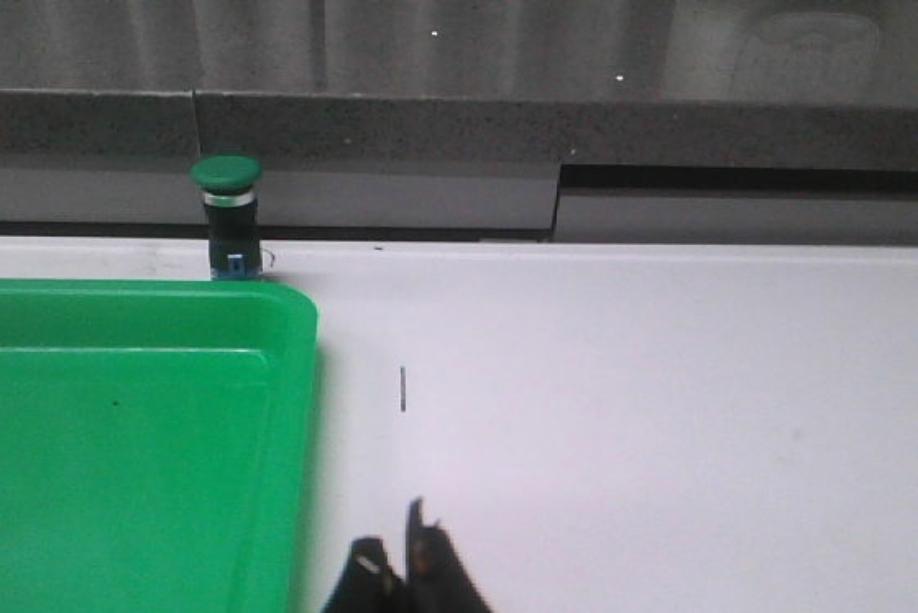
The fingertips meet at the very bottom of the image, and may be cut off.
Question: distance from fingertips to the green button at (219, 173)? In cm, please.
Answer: Close to 35.8 centimeters.

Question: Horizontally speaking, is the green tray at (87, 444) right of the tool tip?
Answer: Nope.

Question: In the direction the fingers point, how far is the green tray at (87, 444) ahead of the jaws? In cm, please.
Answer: Approx. 22.6 centimeters.

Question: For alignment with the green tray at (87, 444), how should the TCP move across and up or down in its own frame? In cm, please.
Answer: Move the gripper 13.7 centimeters to the left and 8.3 centimeters down.

